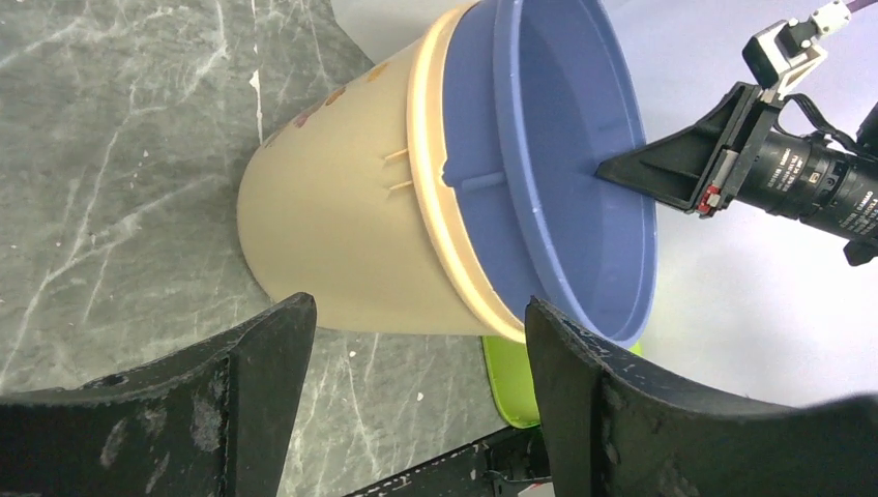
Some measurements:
How far are you from the blue bucket seen at column 540, row 116? Measure from the fingertips. Roughly is fine. Say it as you would aloud.
Two hundred eighty-eight millimetres.
